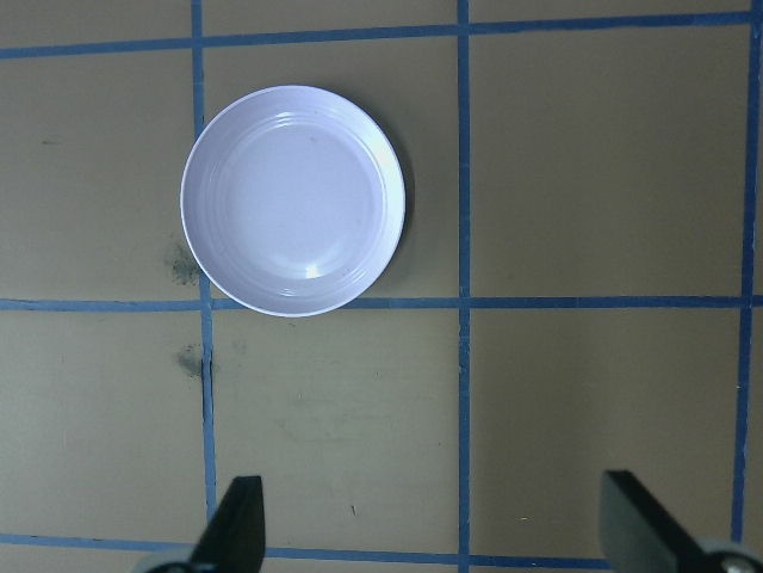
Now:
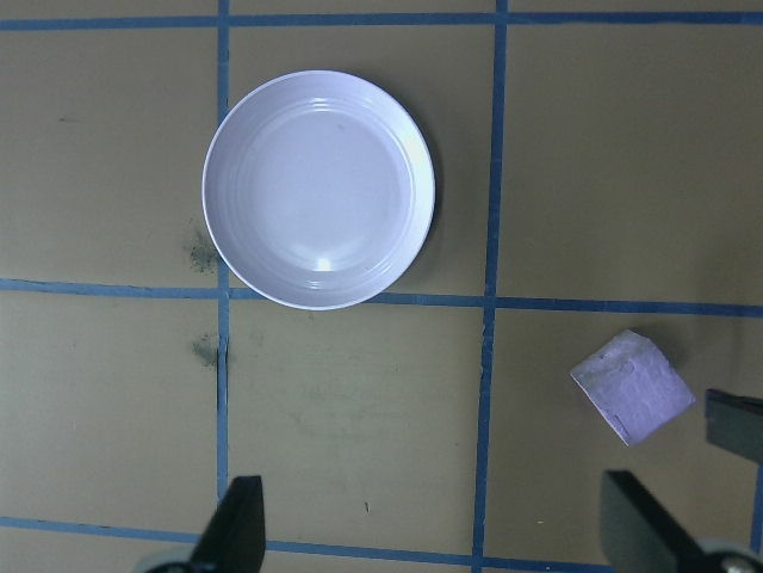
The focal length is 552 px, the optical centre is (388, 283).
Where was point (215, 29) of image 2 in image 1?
[189, 50]
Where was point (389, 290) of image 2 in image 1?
[365, 295]
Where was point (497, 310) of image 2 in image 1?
[472, 311]
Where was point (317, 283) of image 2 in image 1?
[296, 291]
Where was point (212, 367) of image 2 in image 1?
[197, 377]
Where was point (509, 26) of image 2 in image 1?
[471, 37]
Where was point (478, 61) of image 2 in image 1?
[443, 70]
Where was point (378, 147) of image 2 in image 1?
[350, 157]
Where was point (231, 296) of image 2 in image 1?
[213, 307]
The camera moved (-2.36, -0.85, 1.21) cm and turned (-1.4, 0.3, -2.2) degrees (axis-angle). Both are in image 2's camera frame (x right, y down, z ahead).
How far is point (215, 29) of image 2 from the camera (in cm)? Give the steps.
Same point in image 1: (189, 50)
Lens distortion: small
With the camera's turn undone = (189, 50) rotated by (1.4, -0.3, 2.2) degrees = (193, 26)
Shift in x = 193 - 215 = -22 px
Pixels from centre = 193 - 388 = -195 px
Depth = (focal length * move right - pixels from centre * move ahead) / shift = (552 * (-2.36) - (-195) * 1.21) / (-22) = (-1302.72 - (-235.95)) / (-22) = -1066.77 / (-22) = 48.5 cm
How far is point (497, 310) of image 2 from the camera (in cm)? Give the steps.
Same point in image 1: (472, 311)
Lens distortion: small
With the camera's turn undone = (472, 311) rotated by (1.4, -0.3, 2.2) degrees = (468, 301)
Shift in x = 468 - 497 = -29 px
Pixels from centre = 468 - 388 = 80 px
Depth = (focal length * move right - pixels from centre * move ahead) / shift = (552 * (-2.36) - 80 * 1.21) / (-29) = (-1302.72 - 96.8) / (-29) = -1399.52 / (-29) = 48.3 cm
